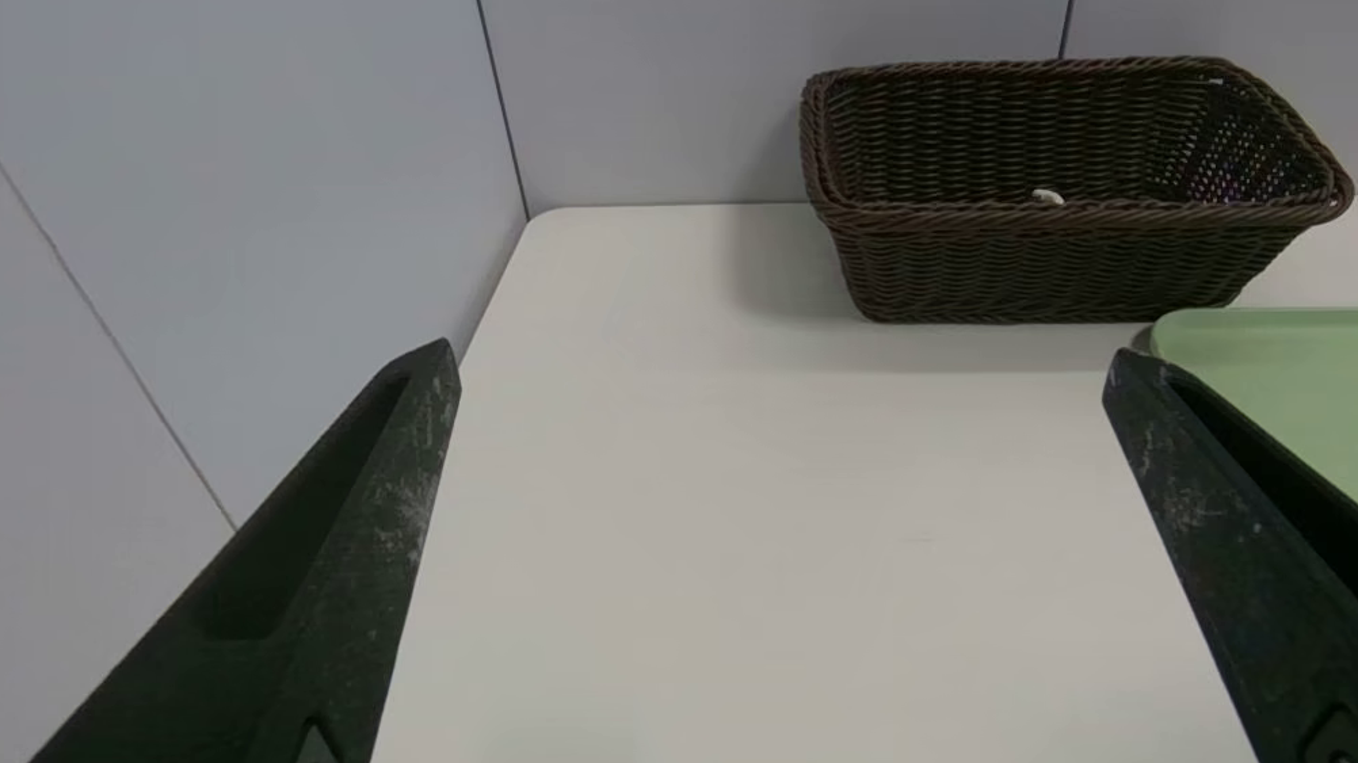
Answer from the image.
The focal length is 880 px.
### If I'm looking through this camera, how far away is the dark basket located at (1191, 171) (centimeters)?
59.9 centimeters

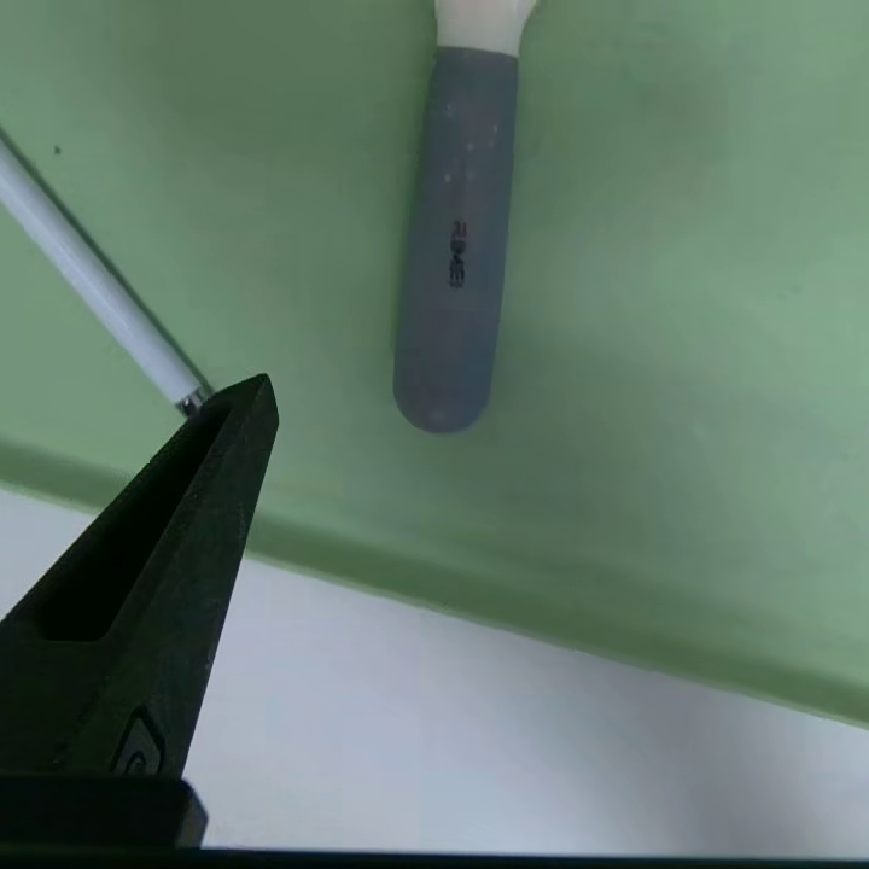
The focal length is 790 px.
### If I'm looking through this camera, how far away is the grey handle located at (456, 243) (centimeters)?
16.8 centimeters

